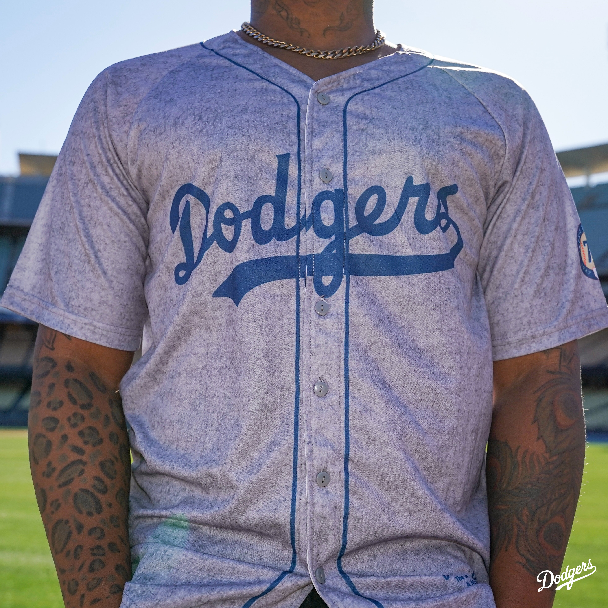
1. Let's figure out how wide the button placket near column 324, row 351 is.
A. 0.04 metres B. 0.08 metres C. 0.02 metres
A. 0.04 metres
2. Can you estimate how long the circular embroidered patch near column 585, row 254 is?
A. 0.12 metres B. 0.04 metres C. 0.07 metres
C. 0.07 metres
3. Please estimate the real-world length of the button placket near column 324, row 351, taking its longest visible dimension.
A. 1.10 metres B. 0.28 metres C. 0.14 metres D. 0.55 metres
D. 0.55 metres
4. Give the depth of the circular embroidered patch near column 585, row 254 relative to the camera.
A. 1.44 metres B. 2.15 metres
A. 1.44 metres
